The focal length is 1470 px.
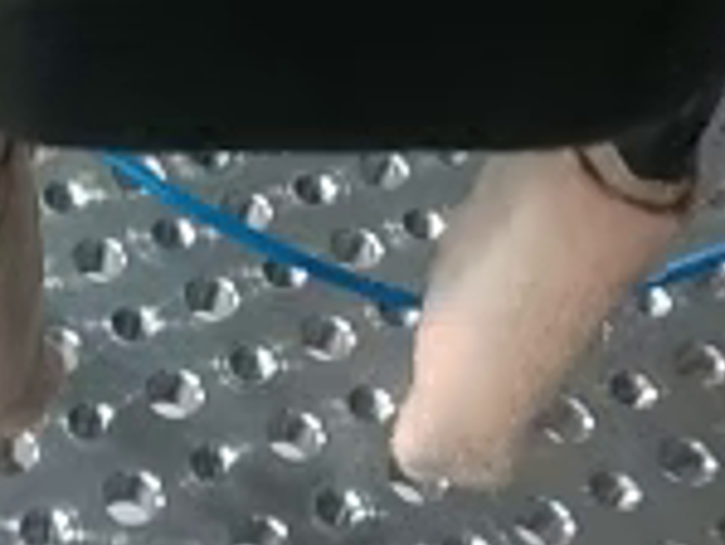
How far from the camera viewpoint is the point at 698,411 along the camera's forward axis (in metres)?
0.25

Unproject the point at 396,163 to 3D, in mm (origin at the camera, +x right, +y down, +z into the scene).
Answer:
(6, -20, 271)

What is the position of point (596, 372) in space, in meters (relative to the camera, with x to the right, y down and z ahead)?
(0.038, 0.017, 0.253)

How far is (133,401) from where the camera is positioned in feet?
0.75

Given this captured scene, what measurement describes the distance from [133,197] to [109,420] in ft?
0.15

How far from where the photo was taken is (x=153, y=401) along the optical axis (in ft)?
0.76

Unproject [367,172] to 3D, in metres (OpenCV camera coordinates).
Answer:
(0.001, -0.018, 0.269)

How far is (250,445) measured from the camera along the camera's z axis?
9.03 inches

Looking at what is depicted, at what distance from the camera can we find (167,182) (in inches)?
9.68

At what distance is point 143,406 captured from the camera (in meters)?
0.23

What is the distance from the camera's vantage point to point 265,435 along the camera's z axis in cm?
23.1

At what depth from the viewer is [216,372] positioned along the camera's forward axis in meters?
0.24

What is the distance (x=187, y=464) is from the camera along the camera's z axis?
0.736ft
